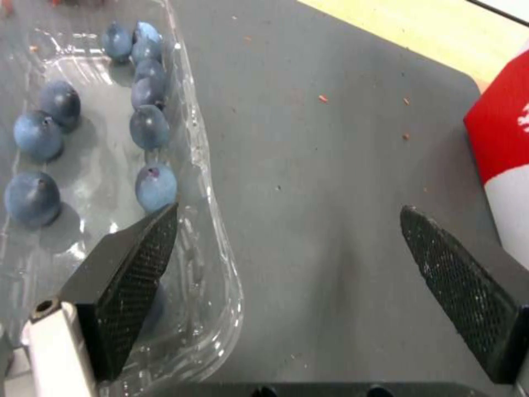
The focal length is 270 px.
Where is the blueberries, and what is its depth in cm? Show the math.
Pixel: (148, 126)
Endpoints: (131, 136), (165, 119)
Apparent size = √((165 - 131)² + (136 - 119)²) = 38 px
Real size ≈ 2.0 cm
Distance from the camera = focal length × real size / apparent size = 270 × 2.0 / 38 = 14.2 cm
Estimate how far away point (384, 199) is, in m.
0.187
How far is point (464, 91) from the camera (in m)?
0.293
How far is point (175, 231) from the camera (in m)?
0.119
